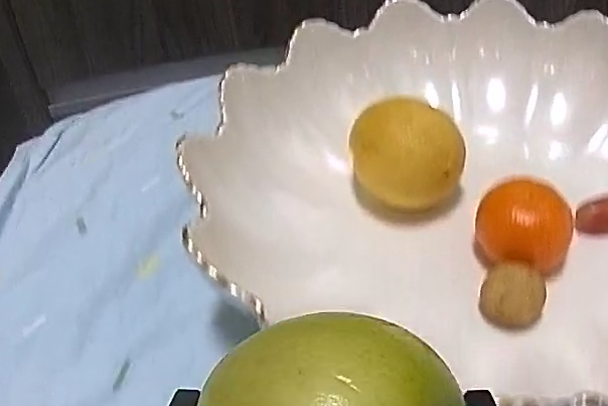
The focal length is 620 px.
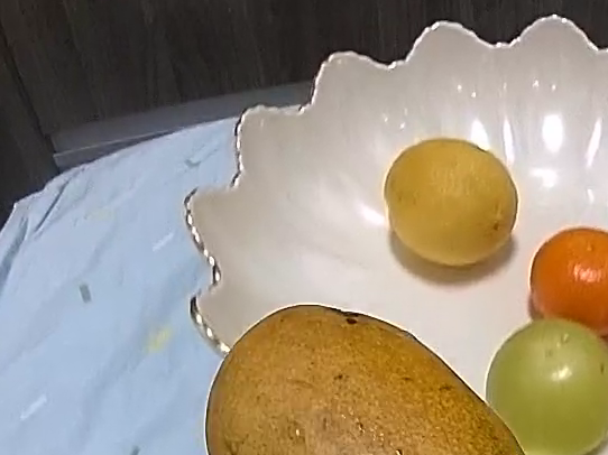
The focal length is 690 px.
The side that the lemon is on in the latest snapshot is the right.
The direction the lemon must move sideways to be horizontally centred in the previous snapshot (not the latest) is left.
